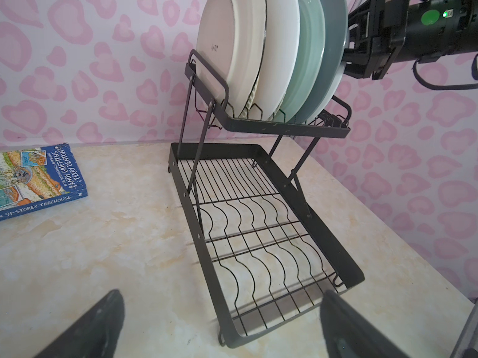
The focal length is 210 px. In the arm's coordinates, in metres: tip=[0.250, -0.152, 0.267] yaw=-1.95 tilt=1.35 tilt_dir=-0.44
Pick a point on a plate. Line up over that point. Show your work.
Plate: pixel (232, 27)
Going straight down, the gripper lands: below the image
Offset right in the image ≈ -0.003 m
Offset up in the image ≈ 0.259 m
Image right, in the arm's axes = (cos(yaw), sin(yaw)) = (cos(-1.95), sin(-1.95)) = (-0.370, -0.929)
Image up, in the arm's axes = (-sin(yaw), cos(yaw)) = (0.929, -0.370)
Move = offset right × image right + offset up × image up = -0.003 × (-0.370, -0.929) + 0.259 × (0.929, -0.370) = (0.242, -0.093) m
Target = tip + move = (0.250, -0.152) + (0.242, -0.093) = (0.492, -0.245) m
Distance to move = √(0.242² + (-0.093)²) = 0.259 m
Lined up before moving (within 0.02 m)? 0.259 ≥ 0.02, so no
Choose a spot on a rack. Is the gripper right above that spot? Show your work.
Rack: pixel (273, 257)
Going straight down, the gripper lands: below the image
Offset right in the image ≈ 0.194 m
Offset up in the image ≈ 0.204 m
Image right, in the arm's axes = (cos(yaw), sin(yaw)) = (cos(-1.95), sin(-1.95)) = (-0.370, -0.929)
Image up, in the arm's axes = (-sin(yaw), cos(yaw)) = (0.929, -0.370)
Move = offset right × image right + offset up × image up = 0.194 × (-0.370, -0.929) + 0.204 × (0.929, -0.370) = (0.118, -0.256) m
Target = tip + move = (0.250, -0.152) + (0.118, -0.256) = (0.368, -0.408) m
Distance to move = √(0.118² + (-0.256)²) = 0.282 m
Lined up (within 0.02 m)? 0.282 ≥ 0.02, so no
